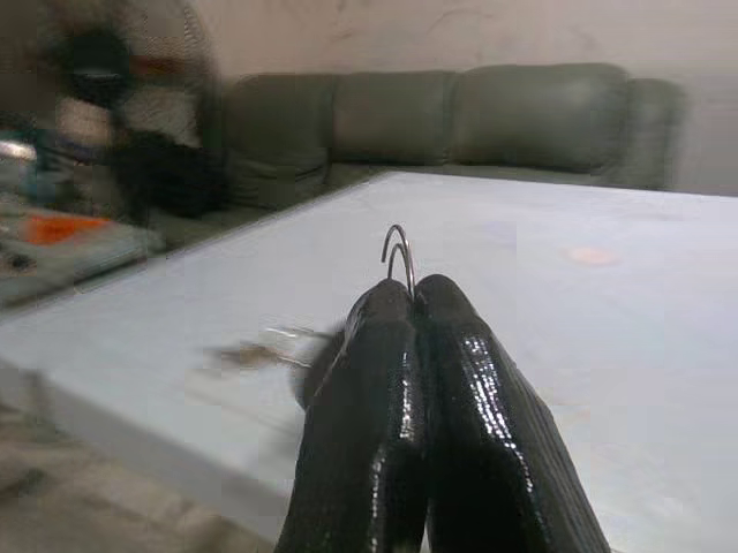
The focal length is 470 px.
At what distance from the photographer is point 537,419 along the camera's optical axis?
2.48 inches

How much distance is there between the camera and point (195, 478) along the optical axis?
21.9 centimetres

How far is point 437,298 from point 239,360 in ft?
0.779

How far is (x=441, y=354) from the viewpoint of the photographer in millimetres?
69

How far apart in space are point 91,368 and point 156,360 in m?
0.037

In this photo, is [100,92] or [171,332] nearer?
[171,332]

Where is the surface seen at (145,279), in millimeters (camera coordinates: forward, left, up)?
(422, 200, -6)

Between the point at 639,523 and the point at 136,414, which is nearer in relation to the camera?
the point at 639,523

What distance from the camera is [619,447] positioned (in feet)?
0.729

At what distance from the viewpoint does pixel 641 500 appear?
19.2 cm

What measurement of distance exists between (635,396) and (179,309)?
0.318 metres

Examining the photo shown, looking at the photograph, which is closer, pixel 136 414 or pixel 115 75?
pixel 136 414

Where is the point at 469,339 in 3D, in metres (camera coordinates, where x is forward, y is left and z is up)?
(0.069, -0.015, -0.010)

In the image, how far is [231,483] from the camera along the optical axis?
210 millimetres

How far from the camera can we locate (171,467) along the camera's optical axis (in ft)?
0.745

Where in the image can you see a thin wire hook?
[400,247]

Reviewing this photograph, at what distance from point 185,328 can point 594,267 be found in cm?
36.8

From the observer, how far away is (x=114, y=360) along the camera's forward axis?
296 millimetres
